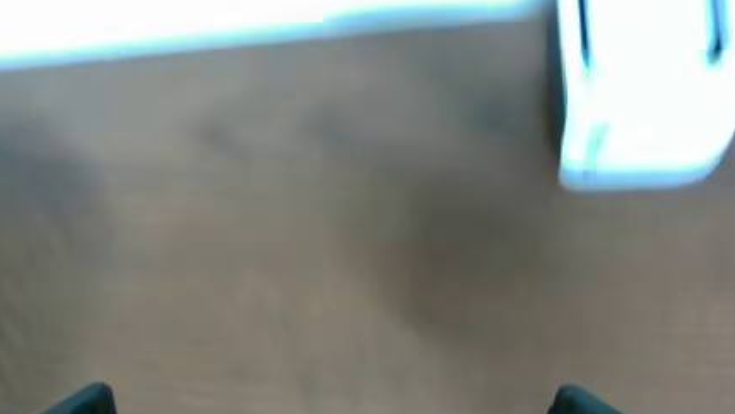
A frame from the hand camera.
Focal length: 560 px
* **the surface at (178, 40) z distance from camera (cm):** 45
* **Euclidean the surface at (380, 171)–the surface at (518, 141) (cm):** 9
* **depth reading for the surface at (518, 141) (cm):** 37
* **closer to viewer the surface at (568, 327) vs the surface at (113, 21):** surface at (568, 327)
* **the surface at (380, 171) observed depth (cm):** 37
